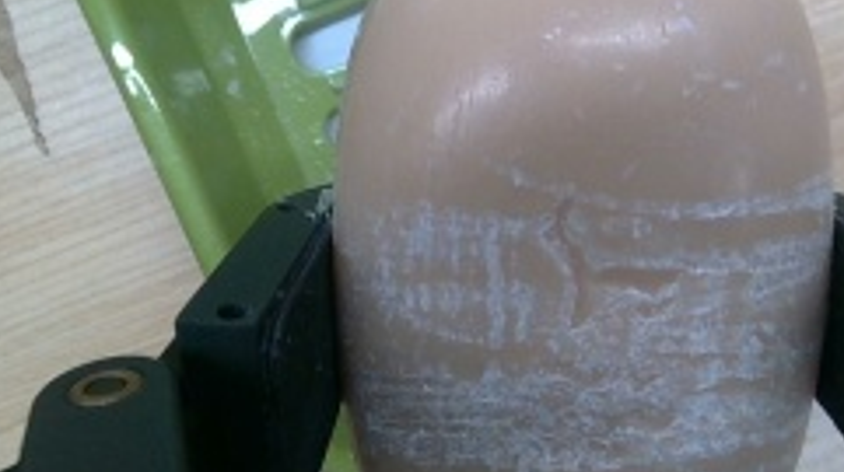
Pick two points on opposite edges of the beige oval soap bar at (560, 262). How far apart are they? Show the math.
Actual span ~ 5.0 cm
Edges: (337, 262), (824, 262)
Span in pixels = 824 - 337 = 487 px
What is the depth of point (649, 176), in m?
0.069
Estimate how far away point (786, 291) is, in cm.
7.5
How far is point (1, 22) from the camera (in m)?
0.162
